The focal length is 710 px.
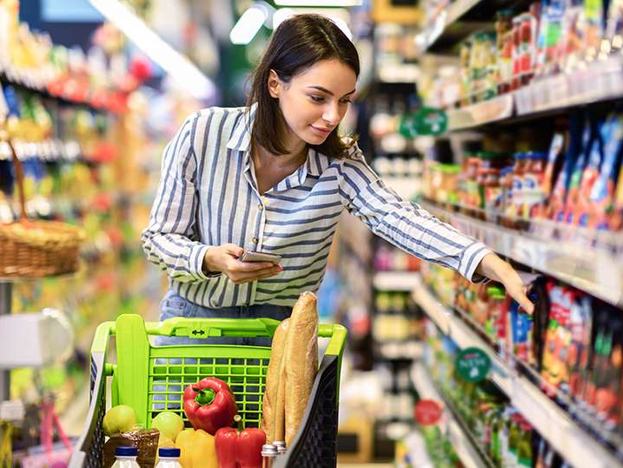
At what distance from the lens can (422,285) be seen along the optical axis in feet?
12.3

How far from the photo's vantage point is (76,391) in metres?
5.13

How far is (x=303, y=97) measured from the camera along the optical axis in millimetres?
1688

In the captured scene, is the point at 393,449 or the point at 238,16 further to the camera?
the point at 238,16

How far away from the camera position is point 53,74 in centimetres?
443

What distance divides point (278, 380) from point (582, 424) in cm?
73

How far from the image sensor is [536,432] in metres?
2.19

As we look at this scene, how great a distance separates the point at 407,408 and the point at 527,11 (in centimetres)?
305

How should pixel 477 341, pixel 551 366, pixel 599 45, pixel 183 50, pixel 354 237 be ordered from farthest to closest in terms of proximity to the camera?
pixel 183 50
pixel 354 237
pixel 477 341
pixel 551 366
pixel 599 45

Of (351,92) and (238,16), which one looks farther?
(238,16)

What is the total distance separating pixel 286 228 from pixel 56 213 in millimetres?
3242

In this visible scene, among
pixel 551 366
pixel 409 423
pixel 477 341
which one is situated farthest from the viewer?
pixel 409 423

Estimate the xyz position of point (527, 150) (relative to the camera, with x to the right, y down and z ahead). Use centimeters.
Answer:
(72, -28, 236)

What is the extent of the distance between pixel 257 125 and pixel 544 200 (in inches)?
34.8

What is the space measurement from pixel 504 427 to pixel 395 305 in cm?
266

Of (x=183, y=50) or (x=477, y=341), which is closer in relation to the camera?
(x=477, y=341)

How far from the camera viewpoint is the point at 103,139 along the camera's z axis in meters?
6.19

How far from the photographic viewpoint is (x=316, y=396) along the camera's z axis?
1.39 m

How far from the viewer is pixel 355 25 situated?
245 inches

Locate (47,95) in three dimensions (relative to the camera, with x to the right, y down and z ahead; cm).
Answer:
(-171, -90, 466)

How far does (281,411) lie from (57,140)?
12.5 feet

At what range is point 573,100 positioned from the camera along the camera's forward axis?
1533 mm

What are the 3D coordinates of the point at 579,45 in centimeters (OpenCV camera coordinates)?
(66, -46, 174)
